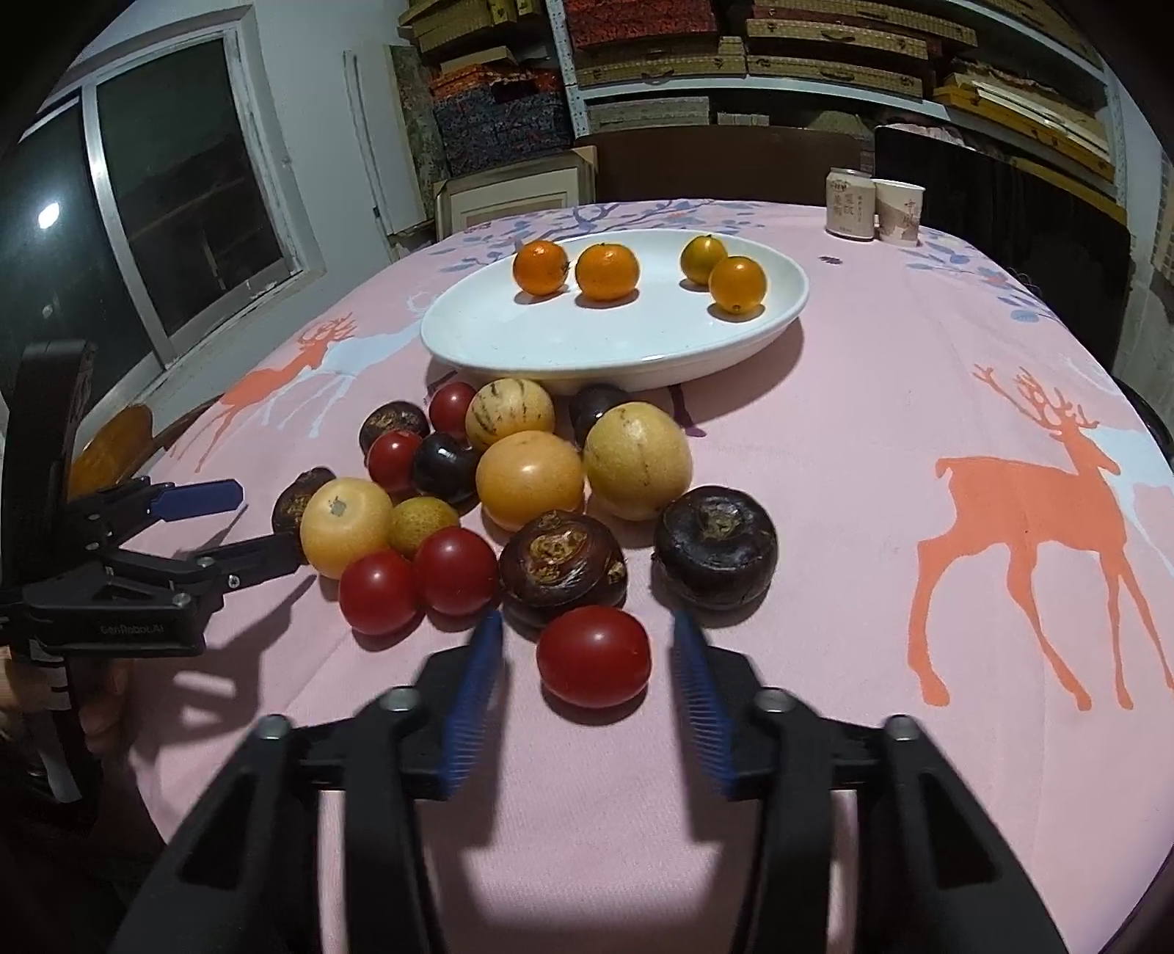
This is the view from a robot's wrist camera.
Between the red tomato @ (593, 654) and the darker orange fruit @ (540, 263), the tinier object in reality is the red tomato.
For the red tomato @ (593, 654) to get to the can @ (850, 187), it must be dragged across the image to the right.
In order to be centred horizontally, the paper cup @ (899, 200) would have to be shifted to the left.
